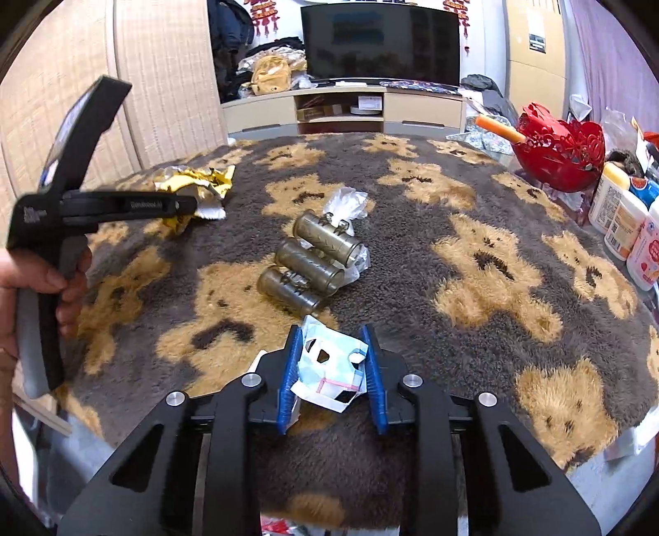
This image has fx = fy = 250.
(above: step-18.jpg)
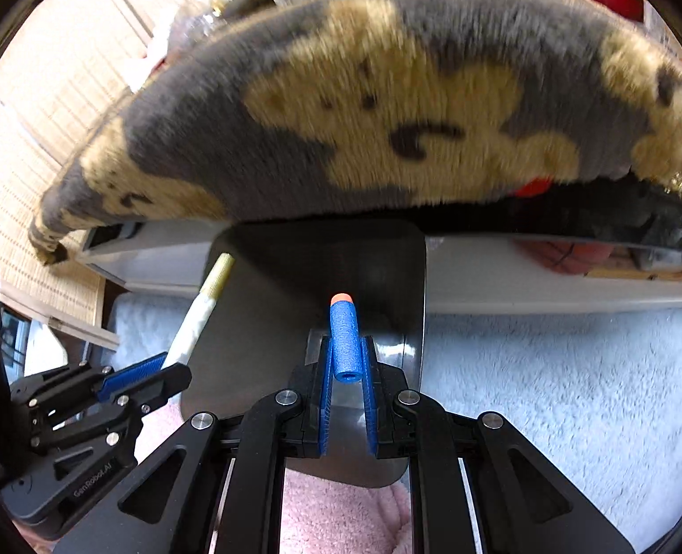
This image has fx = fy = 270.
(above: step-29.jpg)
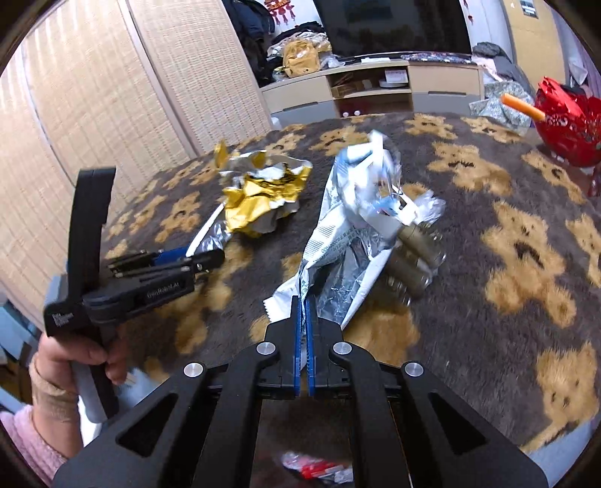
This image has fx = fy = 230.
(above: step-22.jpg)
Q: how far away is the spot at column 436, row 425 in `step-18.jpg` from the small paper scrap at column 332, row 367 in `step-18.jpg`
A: 5.0cm
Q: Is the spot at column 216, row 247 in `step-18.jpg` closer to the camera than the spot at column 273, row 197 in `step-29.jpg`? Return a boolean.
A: False
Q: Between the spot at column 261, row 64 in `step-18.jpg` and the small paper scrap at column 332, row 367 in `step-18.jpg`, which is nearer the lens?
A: The small paper scrap at column 332, row 367 in `step-18.jpg`
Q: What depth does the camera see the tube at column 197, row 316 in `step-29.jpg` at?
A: 15.1cm
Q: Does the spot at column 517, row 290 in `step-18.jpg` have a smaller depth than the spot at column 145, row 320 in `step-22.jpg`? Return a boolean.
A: True
